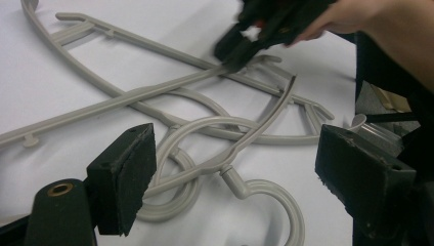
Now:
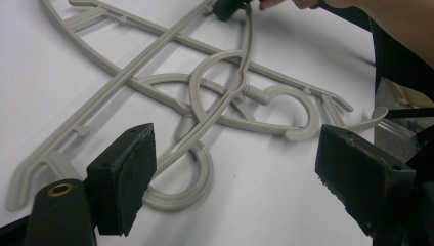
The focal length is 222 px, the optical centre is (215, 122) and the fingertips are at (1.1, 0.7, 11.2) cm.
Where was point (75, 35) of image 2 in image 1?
[62, 49]
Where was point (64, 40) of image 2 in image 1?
[52, 55]
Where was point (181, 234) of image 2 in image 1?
[169, 242]
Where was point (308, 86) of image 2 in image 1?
[291, 96]
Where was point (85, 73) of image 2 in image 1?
[72, 86]
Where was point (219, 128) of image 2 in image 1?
[205, 139]
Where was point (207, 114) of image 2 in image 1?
[193, 124]
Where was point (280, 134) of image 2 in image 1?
[263, 143]
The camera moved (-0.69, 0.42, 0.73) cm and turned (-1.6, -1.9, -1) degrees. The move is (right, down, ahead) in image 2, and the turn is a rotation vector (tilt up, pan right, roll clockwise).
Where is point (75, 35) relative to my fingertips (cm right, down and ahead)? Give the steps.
Same point in image 1: (62, 49)
Lens distortion: small
Corrected for the turn = (62, 49) rotated by (1.6, 1.9, 1) degrees = (73, 41)
Disparity in y = 41 - 35 = 6 px, too small to triangulate
Depth by eye: about 22.6 cm
Right of the camera: about -14.5 cm
Down from the camera: about -9.0 cm
Offset = (right, down, depth) - fingertips = (-14.5, -9.0, 22.6) - (1.1, 0.7, 11.2) = (-15.6, -9.7, 11.4) cm
Between the fingers? no
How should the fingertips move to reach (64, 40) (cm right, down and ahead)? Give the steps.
Same point in image 1: (52, 55)
Lens distortion: small
Corrected for the turn = (52, 55) rotated by (1.6, 1.9, 1) degrees = (63, 47)
Disparity in y = 47 - 40 = 7 px, too small to triangulate
Depth by eye: about 22.9 cm
Right of the camera: about -15.7 cm
Down from the camera: about -8.6 cm
Offset = (right, down, depth) - fingertips = (-15.7, -8.6, 22.9) - (1.1, 0.7, 11.2) = (-16.8, -9.3, 11.7) cm
Between the fingers? no
